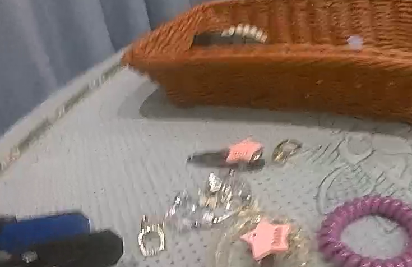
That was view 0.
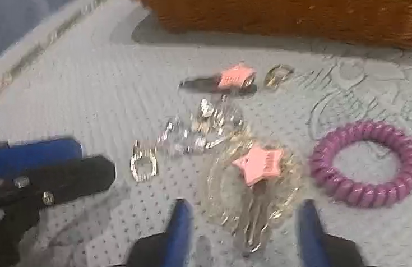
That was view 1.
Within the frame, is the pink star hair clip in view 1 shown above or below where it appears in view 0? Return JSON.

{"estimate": "above"}

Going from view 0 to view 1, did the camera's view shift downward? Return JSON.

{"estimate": "yes"}

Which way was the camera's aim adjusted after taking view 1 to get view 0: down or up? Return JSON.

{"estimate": "up"}

